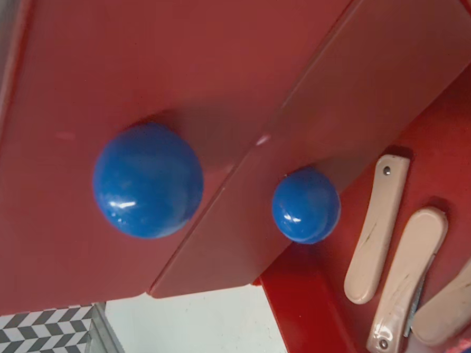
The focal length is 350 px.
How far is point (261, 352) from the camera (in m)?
0.315
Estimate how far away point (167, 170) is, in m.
0.098
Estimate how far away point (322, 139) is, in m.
0.146
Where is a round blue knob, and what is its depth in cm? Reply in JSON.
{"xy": [147, 174], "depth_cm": 9.6}
